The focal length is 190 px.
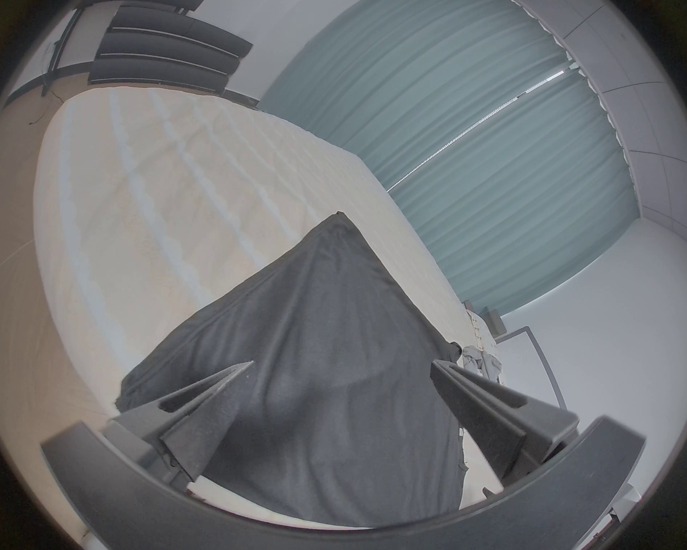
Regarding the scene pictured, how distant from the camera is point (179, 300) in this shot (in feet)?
0.391

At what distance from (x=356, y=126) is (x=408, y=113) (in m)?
0.435

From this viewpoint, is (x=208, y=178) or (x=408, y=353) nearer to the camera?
(x=208, y=178)

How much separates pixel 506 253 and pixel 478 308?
648 millimetres

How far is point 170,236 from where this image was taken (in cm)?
13.0

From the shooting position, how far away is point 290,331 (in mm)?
178

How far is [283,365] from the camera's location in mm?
156

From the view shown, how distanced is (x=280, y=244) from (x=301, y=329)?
112 millimetres

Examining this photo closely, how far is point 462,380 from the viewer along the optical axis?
65 mm

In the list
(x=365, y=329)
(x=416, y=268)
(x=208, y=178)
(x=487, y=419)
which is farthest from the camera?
(x=416, y=268)

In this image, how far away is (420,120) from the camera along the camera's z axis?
1.153 meters

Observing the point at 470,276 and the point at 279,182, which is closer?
the point at 279,182

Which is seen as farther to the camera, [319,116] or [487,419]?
[319,116]

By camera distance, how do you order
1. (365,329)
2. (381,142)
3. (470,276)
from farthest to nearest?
(470,276) → (381,142) → (365,329)

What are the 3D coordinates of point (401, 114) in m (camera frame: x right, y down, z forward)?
(0.464, -1.280, 1.178)

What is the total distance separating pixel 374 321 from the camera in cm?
29.4

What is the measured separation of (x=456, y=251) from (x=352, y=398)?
1705mm

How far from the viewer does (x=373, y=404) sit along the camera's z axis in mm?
207

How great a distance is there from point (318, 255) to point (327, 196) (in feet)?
0.701

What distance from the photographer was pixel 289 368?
15.8 centimetres

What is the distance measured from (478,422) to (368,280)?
299 mm

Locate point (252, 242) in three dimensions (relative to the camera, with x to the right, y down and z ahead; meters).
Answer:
(-0.104, -0.037, 0.201)

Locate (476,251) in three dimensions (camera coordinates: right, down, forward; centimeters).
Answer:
(118.5, -21.2, 146.0)
